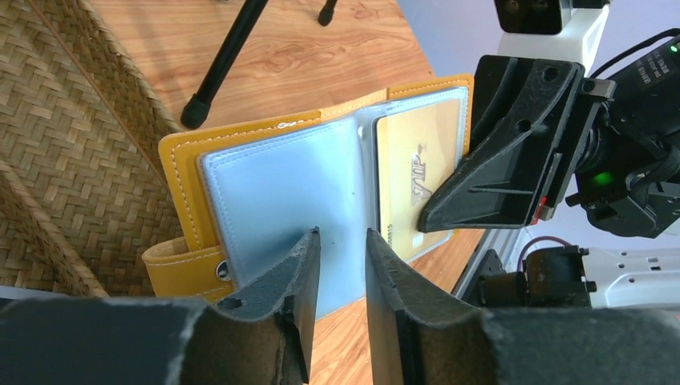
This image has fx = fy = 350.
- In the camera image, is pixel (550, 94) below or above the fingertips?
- Pixel (550, 94) appears above the fingertips in the camera image.
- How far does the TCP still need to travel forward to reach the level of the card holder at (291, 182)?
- That'd be 0.3 inches.
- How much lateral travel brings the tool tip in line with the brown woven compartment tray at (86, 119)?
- 7.0 inches left, more or less.
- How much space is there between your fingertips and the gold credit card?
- 2.3 inches from the fingertips.
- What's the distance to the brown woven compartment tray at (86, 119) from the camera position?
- About 9.3 inches from the camera.
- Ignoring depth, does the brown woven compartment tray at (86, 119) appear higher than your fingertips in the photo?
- Yes.
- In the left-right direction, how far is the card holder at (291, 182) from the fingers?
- 0.8 inches left, approximately.
